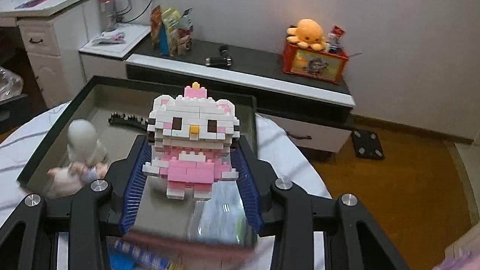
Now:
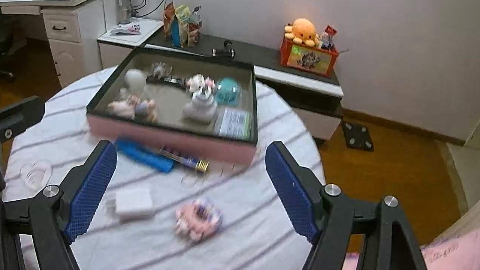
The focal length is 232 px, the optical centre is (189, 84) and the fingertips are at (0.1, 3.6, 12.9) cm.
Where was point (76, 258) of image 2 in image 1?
out of view
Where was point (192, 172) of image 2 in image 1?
out of view
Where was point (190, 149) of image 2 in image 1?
[157, 246]
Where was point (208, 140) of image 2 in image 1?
[181, 244]
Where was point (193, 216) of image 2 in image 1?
out of view
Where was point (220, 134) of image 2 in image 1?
[199, 238]
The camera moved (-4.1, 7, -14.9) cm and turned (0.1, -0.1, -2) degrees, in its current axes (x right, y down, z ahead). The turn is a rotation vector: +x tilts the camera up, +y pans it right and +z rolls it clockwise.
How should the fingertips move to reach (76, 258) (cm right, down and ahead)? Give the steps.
Same point in image 1: out of view, so can't triangulate
Depth by eye ~ 19.9 cm
Right of the camera ~ -13.9 cm
Down from the camera ~ 21.4 cm
Offset = (right, down, depth) - fingertips = (-13.9, 21.4, 19.9) - (0.1, 3.6, 12.9) = (-14.0, 17.8, 7.0) cm
If I closed now, would that point be between the fingertips? no
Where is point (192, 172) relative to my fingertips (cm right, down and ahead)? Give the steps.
Same point in image 1: out of view, so can't triangulate
Depth by eye ~ 33.2 cm
Right of the camera ~ 0.4 cm
Down from the camera ~ 13.3 cm
Offset = (right, down, depth) - fingertips = (0.4, 13.3, 33.2) - (0.1, 3.6, 12.9) = (0.3, 9.7, 20.3) cm
If I closed now, would that point be between the fingertips? no
